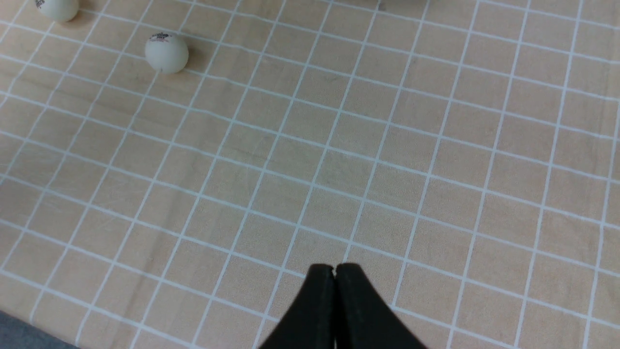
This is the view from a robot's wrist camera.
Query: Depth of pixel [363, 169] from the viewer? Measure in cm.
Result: Approx. 39.7 cm.
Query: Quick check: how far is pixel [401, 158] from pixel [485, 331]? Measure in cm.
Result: Approx. 15.8 cm.
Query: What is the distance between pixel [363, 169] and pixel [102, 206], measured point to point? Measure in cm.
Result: Approx. 24.1 cm.
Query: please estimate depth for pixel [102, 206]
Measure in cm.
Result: Approx. 40.6 cm.
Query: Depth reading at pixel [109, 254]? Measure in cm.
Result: Approx. 39.0 cm.
